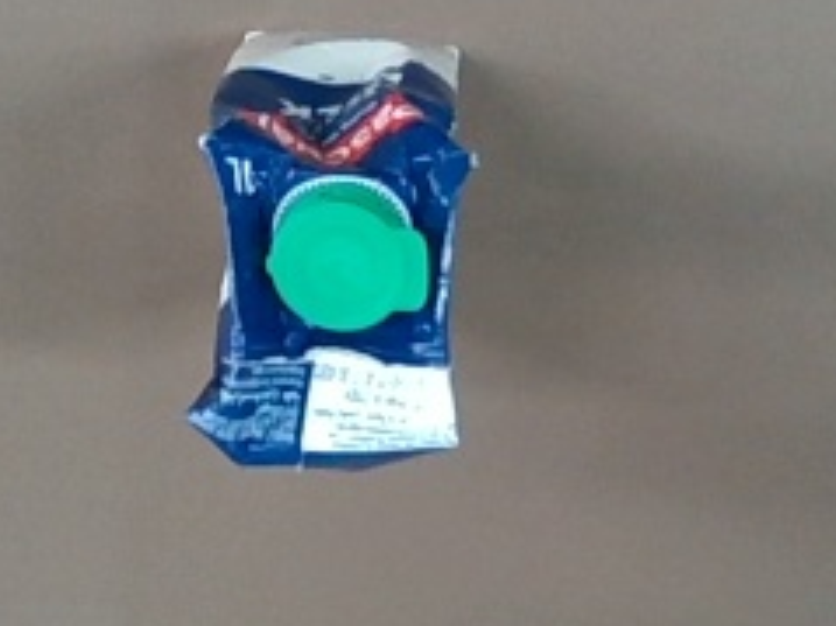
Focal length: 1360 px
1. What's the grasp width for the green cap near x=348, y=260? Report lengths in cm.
3.4 centimetres.
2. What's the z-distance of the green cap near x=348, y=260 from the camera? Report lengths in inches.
11.5 inches.
